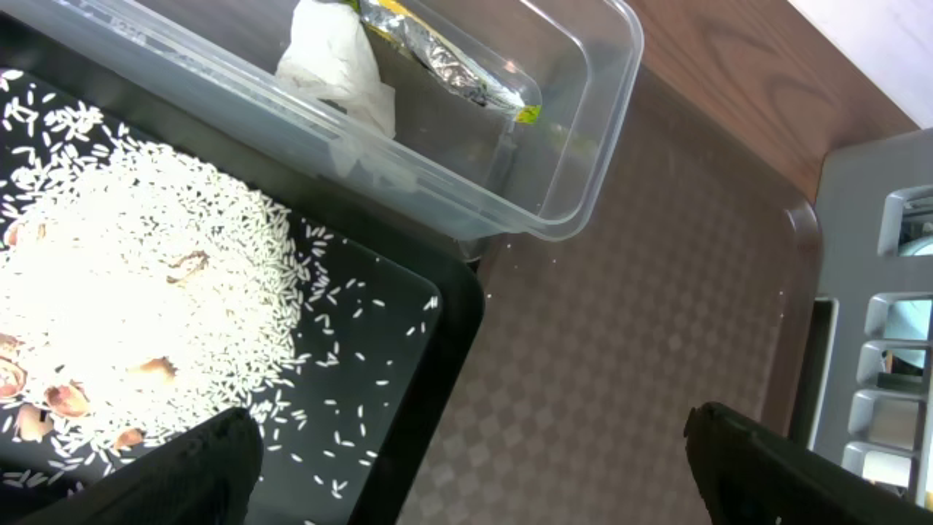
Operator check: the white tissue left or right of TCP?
left
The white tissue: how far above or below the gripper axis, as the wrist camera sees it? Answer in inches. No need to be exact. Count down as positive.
-2
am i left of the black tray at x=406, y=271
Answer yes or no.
no
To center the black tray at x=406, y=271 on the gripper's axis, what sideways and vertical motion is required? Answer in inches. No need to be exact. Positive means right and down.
[-1, 2]
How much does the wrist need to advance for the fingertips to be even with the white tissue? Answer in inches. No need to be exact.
8
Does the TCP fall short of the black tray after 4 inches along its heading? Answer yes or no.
yes
